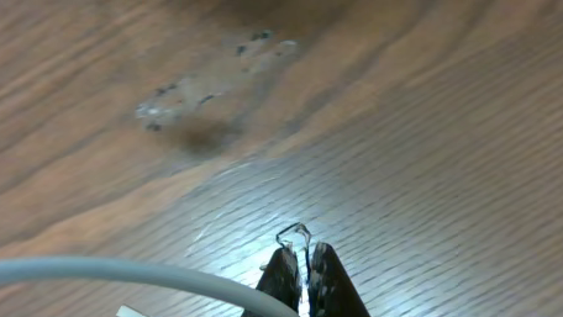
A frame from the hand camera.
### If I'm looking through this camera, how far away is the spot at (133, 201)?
201 mm.

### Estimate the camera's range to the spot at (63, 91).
189 mm.

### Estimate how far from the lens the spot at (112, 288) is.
211 mm.

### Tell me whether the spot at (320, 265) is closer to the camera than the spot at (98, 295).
Yes.

